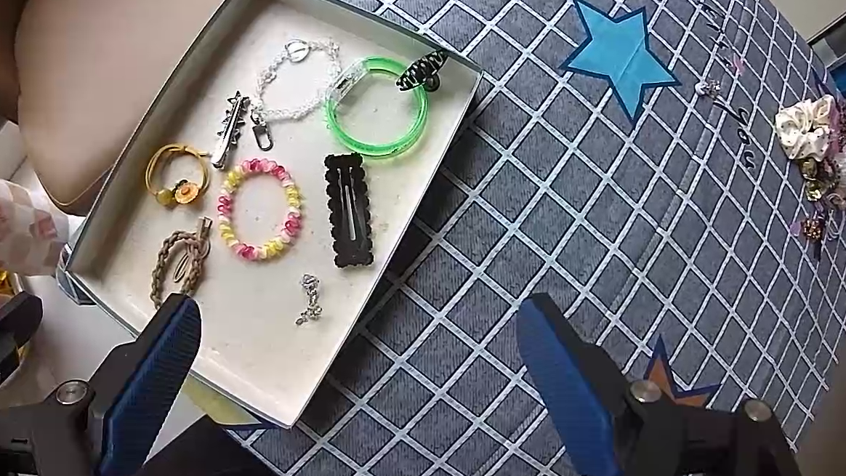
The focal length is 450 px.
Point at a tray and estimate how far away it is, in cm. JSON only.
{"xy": [193, 92], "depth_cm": 35.1}
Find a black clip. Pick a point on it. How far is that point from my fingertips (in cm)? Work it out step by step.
Where the fingertips would meet: at (360, 303), depth ~ 12.9 cm
Black clip: at (348, 209), depth ~ 32.3 cm
Forward = object depth - fingertip depth = 32.3 - 12.9 = 19.4 cm
Right of the fingertips ~ -0.7 cm
Down from the fingertips ~ -1.6 cm
Straight-line distance = sqrt(forward**2 + right**2 + down**2) = sqrt(19.4**2 + (-0.7)**2 + (-1.6)**2) = 19.5 cm
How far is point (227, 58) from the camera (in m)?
0.358
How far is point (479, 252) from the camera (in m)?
0.320
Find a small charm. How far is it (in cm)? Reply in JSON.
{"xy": [310, 298], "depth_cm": 31.3}
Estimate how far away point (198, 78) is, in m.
0.351
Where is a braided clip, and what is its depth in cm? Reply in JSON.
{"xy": [182, 258], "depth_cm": 32.2}
